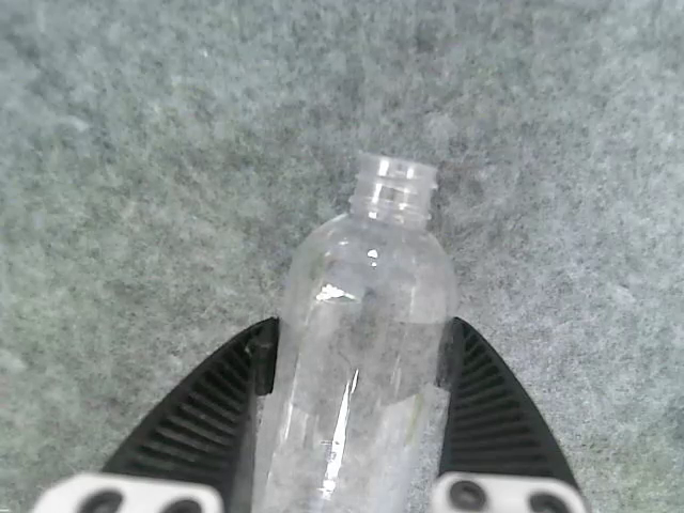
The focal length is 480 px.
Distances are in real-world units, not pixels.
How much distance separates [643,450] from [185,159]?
184mm

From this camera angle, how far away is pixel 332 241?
5.32 inches

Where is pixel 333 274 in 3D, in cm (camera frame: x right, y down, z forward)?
(-0.1, 0.5, 13.2)

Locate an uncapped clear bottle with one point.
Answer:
(369,277)

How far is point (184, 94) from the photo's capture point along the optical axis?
124 millimetres

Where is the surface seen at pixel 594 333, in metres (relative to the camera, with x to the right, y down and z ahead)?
(0.083, 0.026, 0.159)

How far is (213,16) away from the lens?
0.396ft

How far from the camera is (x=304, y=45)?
125mm

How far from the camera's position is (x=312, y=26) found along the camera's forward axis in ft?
0.408

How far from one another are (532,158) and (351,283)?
0.065m

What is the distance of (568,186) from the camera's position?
0.145m

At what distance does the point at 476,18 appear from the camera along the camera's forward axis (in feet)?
0.426

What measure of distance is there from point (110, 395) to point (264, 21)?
4.39 inches

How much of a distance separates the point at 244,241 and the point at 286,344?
0.102 ft

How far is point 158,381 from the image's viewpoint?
14.2cm

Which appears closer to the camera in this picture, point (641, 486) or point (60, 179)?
point (60, 179)
